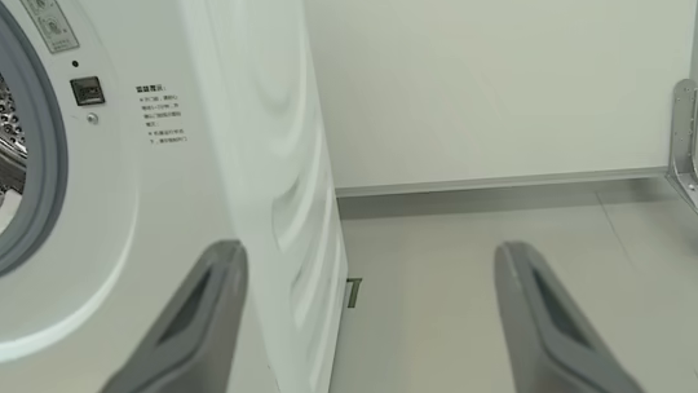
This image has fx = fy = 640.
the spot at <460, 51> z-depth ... 1.04 m.
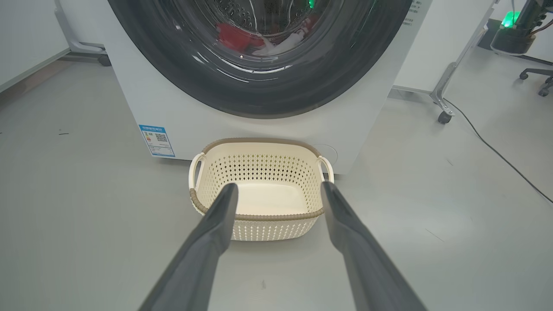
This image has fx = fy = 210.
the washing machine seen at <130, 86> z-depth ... 0.46 m.
